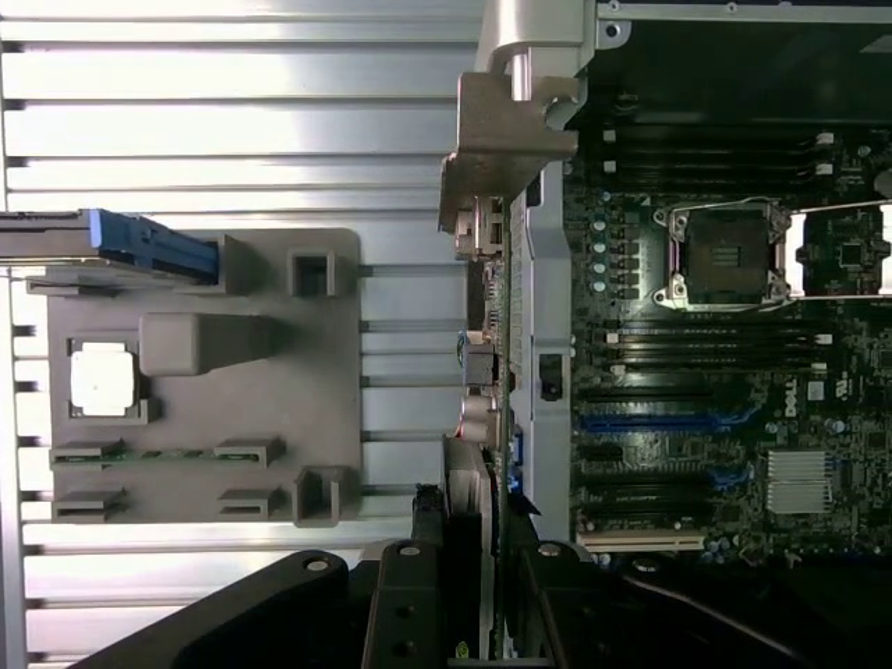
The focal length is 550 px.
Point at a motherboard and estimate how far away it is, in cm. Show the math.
Pixel: (729, 247)
Opposite edges: (728, 127), (728, 562)
Apparent size = 562 - 127 = 435 px
Actual size ≈ 30.5 cm
Distance from the camera = focal length × actual size / apparent size = 550 × 30.5 / 435 = 38.6 cm
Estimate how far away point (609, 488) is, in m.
0.384
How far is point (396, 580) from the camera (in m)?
0.094
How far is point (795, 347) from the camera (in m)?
0.382
